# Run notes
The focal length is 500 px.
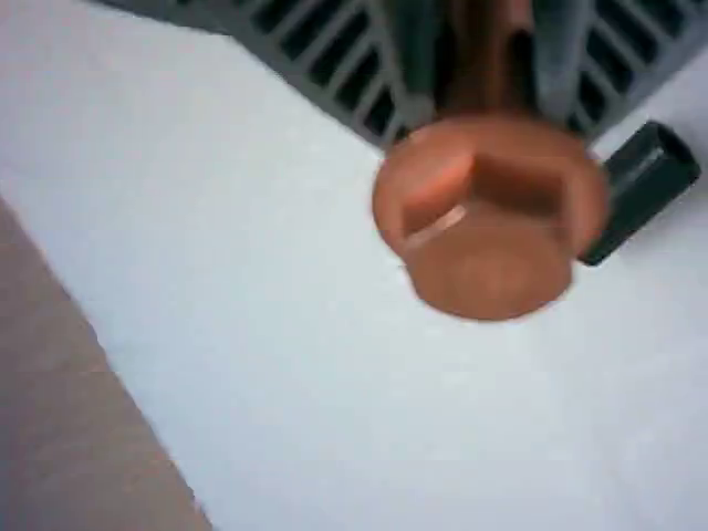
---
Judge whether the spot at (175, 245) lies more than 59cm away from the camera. No.
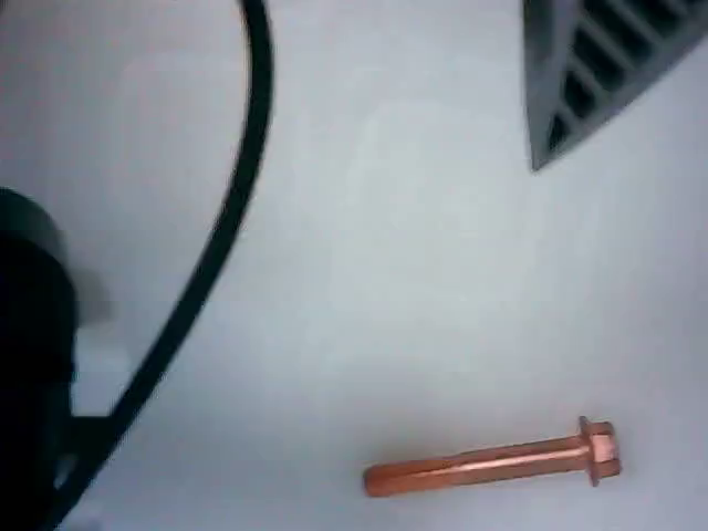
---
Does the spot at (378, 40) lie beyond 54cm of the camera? No.
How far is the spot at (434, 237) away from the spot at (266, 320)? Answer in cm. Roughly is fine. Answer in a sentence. The spot at (266, 320) lies at a distance from the spot at (434, 237) of about 11cm.
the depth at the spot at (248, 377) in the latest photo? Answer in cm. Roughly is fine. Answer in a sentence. The camera is separated from the spot at (248, 377) in the latest photo by 29cm.
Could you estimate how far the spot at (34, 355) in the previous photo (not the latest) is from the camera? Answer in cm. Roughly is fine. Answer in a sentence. From the lens, the spot at (34, 355) in the previous photo (not the latest) is about 21cm away.
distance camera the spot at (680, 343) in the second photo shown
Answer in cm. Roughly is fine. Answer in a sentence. Relative to the camera, the spot at (680, 343) in the second photo shown sits at a depth of 30cm.
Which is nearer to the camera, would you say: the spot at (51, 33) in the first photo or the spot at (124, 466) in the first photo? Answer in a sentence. When the spot at (51, 33) in the first photo and the spot at (124, 466) in the first photo are compared by distance to the camera, the closer is the spot at (124, 466) in the first photo.
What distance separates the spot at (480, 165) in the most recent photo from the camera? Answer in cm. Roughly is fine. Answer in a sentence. From where the picture was taken, the spot at (480, 165) in the most recent photo is about 31cm away.
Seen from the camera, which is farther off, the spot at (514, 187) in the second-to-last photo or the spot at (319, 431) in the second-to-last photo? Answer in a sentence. Given the spot at (514, 187) in the second-to-last photo and the spot at (319, 431) in the second-to-last photo, the farther one from the lens is the spot at (319, 431) in the second-to-last photo.
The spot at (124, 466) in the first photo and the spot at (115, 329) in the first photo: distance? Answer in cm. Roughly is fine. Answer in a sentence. The direct distance between the spot at (124, 466) in the first photo and the spot at (115, 329) in the first photo works out to 6cm.
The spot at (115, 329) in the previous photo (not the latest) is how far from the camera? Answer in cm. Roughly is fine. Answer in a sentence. As far as I can tell, the spot at (115, 329) in the previous photo (not the latest) is 22cm from the camera.
